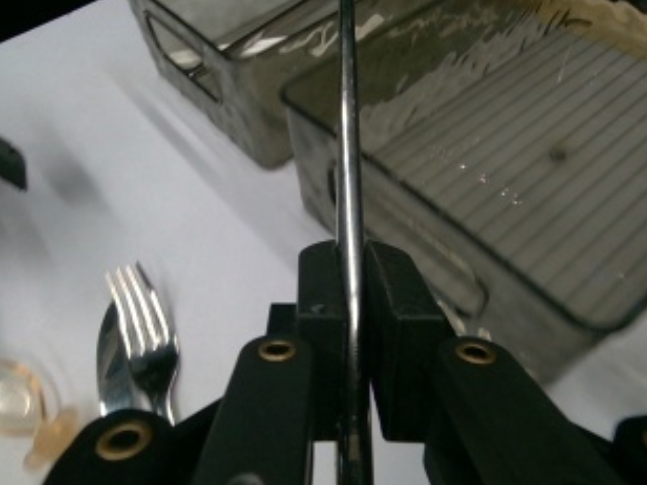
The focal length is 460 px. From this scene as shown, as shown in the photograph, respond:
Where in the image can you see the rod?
(347,150)

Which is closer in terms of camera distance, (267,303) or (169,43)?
(267,303)

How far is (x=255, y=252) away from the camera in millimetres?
241

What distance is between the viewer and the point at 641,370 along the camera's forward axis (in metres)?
0.192

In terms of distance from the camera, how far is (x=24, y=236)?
26.3cm

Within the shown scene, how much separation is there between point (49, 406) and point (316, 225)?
15.5cm

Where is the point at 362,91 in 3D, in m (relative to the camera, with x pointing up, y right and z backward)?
(0.078, 0.020, -0.237)

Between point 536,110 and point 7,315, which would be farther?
point 536,110

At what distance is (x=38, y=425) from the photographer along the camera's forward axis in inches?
7.50

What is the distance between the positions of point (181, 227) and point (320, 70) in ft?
0.380

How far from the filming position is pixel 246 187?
0.268 metres

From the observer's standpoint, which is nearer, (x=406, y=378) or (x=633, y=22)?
(x=406, y=378)

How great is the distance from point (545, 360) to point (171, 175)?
0.738 ft

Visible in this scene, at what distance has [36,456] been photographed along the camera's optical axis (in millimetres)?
177

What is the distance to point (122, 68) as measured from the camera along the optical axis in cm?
35.3

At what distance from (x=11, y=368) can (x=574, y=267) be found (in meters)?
0.274

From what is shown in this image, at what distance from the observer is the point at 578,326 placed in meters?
0.129

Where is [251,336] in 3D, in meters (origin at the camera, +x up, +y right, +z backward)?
(-0.044, -0.034, -0.214)
